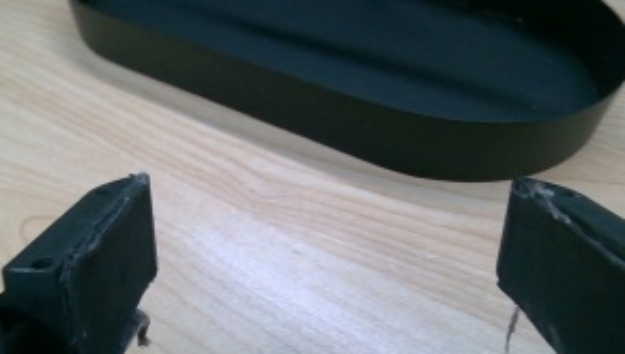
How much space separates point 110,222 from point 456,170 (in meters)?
0.137

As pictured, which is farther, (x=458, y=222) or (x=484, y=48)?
(x=484, y=48)

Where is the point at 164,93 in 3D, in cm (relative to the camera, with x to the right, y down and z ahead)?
(-7.1, -4.0, 22.1)

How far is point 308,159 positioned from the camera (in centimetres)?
19.2

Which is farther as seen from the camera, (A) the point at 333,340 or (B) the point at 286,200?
(B) the point at 286,200

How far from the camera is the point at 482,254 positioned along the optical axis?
16.1 cm

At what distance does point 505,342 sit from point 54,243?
0.125 m

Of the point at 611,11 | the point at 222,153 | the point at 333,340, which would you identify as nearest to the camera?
the point at 333,340

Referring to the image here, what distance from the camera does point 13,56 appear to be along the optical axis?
0.794 ft

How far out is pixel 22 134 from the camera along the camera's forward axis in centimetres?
19.9

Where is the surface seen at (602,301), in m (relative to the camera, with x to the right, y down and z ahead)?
(0.044, 0.019, 0.073)

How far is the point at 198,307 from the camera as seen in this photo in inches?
5.65

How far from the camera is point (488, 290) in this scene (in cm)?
15.1

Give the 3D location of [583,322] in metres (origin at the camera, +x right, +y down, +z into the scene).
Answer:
(0.044, 0.024, 0.077)

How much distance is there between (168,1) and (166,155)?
0.461ft

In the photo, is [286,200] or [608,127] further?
[608,127]

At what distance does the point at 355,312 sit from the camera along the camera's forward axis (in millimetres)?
144

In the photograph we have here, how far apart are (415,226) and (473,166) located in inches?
1.32

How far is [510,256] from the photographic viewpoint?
0.320 feet

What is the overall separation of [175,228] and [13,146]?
0.089 m

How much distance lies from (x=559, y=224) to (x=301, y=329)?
82mm

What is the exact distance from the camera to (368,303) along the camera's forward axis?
0.147 metres

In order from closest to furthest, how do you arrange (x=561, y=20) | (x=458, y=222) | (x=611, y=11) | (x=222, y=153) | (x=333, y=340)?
(x=333, y=340) → (x=458, y=222) → (x=222, y=153) → (x=611, y=11) → (x=561, y=20)
